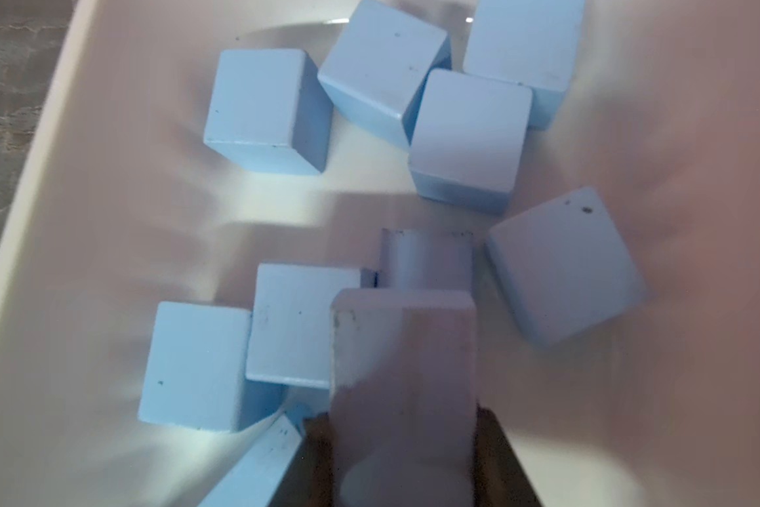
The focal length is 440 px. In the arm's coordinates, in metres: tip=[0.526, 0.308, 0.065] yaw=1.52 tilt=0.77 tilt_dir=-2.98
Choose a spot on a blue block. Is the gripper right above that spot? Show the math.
Blue block: pixel (402, 351)
Going straight down, the gripper lands at: (396, 444)
Offset right in the picture ≈ 0.004 m
Offset up in the picture ≈ 0.018 m
Picture right, in the arm's axes = (cos(yaw), sin(yaw)) = (cos(1.52), sin(1.52)) = (0.051, 0.999)
Picture up, in the arm's axes = (-sin(yaw), cos(yaw)) = (-0.999, 0.051)
Move = offset right × picture right + offset up × picture up = 0.004 × (0.051, 0.999) + 0.018 × (-0.999, 0.051) = (-0.018, 0.005) m
Target = tip + move = (0.526, 0.308) + (-0.018, 0.005) = (0.508, 0.313) m
Length of the move = √((-0.018)² + 0.005²) = 0.019 m
Lined up (within 0.02 m)? 0.019 < 0.02, so yes
